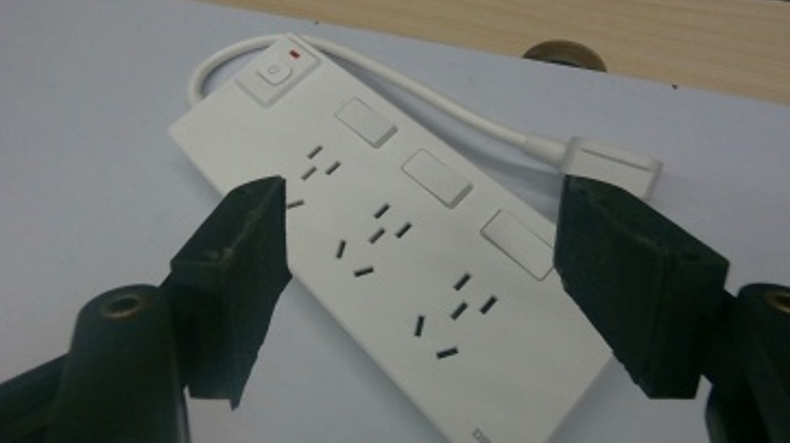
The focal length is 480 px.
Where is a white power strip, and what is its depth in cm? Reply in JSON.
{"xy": [420, 247], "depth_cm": 18.8}
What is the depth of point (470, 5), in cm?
30.5
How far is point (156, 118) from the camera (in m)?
0.273
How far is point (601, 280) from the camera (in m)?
0.085
